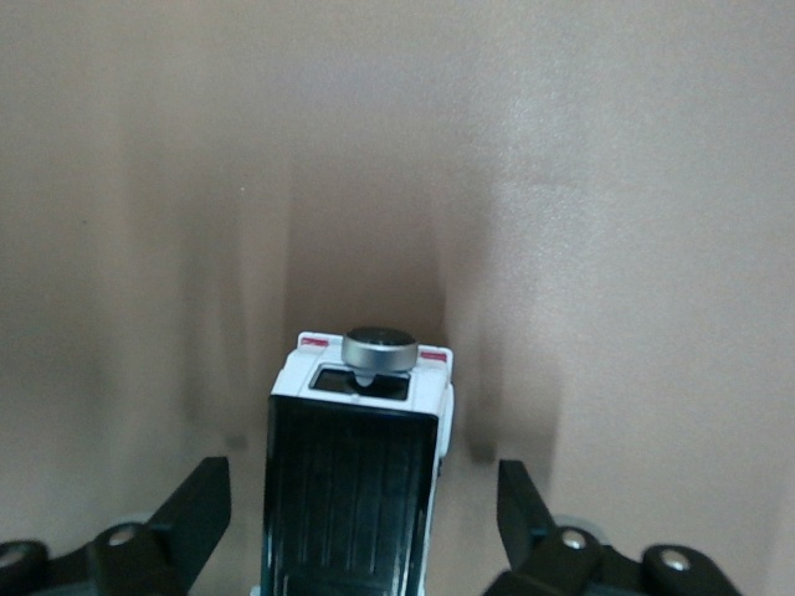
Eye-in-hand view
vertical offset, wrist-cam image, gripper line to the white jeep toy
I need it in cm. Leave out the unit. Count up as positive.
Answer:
+2.3
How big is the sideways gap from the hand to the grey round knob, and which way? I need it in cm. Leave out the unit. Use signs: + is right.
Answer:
+0.5
